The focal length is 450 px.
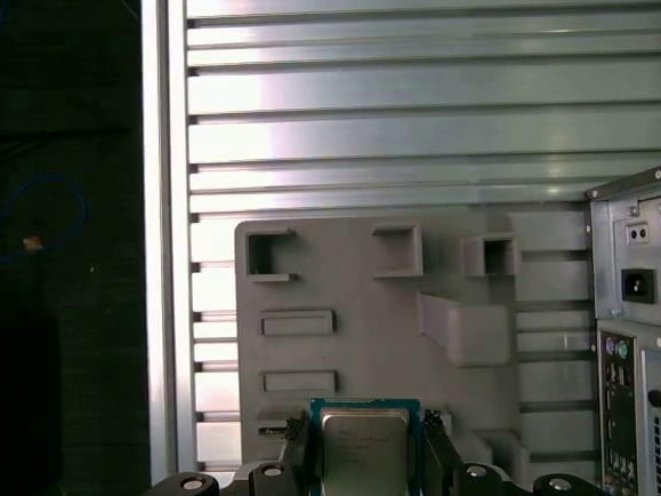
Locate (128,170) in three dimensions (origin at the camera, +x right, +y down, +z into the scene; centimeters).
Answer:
(-54.9, -20.9, 123.8)

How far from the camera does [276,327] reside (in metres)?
0.34

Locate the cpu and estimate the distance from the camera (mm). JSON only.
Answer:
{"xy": [364, 455], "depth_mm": 147}

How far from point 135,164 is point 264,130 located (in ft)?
3.28

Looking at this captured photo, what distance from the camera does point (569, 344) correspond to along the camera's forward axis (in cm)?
35.1

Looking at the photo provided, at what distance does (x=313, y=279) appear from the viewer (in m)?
0.35

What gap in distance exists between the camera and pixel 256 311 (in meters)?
0.35

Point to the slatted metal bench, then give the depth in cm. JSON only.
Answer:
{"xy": [430, 96], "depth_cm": 36.4}

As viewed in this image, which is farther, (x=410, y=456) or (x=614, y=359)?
(x=614, y=359)

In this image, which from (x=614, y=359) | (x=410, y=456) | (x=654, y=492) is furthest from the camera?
(x=614, y=359)

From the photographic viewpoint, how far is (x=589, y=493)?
3.93 inches

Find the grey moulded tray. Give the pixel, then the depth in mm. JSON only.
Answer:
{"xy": [362, 279], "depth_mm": 352}

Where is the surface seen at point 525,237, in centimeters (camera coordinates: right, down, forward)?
(15.6, -0.9, 35.6)

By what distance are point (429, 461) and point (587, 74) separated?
1.169ft

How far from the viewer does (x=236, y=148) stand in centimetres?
36.8

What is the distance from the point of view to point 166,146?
0.37 metres

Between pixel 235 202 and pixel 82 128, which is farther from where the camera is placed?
pixel 82 128

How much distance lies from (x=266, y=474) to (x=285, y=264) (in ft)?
0.83

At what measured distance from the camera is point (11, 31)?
1.27m

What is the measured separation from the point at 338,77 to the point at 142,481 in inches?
48.45
